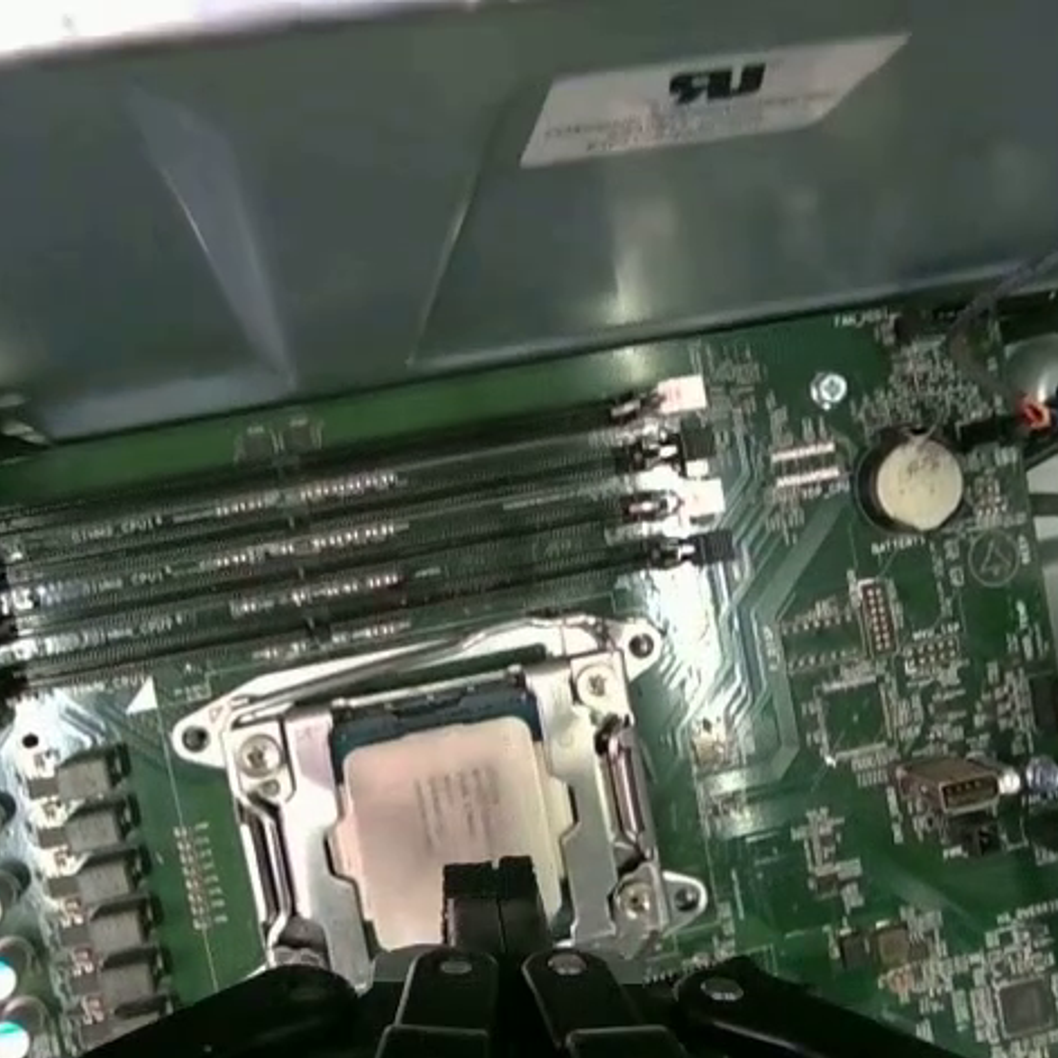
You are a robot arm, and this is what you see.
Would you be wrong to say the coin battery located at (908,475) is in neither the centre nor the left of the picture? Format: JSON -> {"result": "no"}
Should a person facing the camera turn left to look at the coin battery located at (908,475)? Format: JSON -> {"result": "yes"}
